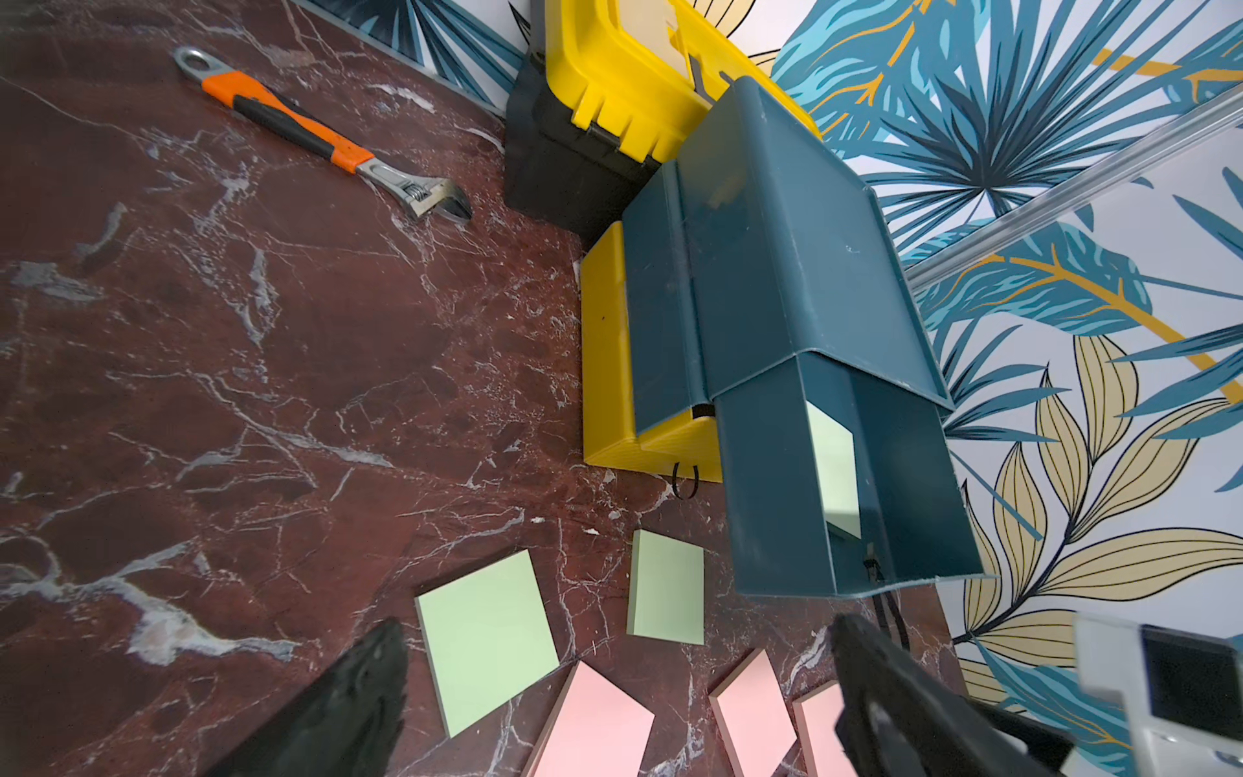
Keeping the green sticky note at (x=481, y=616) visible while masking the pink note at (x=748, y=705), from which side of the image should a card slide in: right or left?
right

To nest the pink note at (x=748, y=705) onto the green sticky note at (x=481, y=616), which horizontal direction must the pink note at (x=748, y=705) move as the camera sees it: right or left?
left

